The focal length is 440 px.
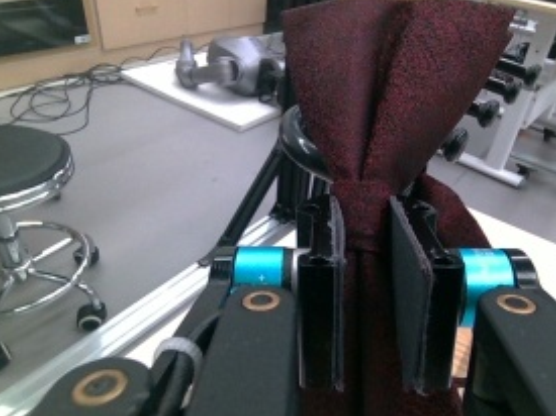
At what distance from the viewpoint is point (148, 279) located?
123.0 centimetres

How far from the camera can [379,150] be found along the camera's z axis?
93mm

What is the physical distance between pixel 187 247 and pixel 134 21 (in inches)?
68.80

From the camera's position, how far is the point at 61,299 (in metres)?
1.135

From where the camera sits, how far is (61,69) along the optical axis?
2.352 m

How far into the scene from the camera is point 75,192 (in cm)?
154.4

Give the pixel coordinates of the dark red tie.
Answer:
(395, 104)

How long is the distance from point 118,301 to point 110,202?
0.462 meters

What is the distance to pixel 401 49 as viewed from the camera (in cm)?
9.4

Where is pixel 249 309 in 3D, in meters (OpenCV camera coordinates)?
(-0.004, 0.015, 0.064)

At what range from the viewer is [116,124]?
6.532ft

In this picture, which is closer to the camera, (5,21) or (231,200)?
(231,200)

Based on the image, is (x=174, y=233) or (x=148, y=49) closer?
(x=174, y=233)

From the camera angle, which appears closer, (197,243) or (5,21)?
(197,243)

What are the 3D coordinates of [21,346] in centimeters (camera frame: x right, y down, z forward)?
(-56.7, 30.8, 102.2)

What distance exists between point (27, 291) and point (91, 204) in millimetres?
444

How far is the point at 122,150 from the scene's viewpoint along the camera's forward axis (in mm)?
1805

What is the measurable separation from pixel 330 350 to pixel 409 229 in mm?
26
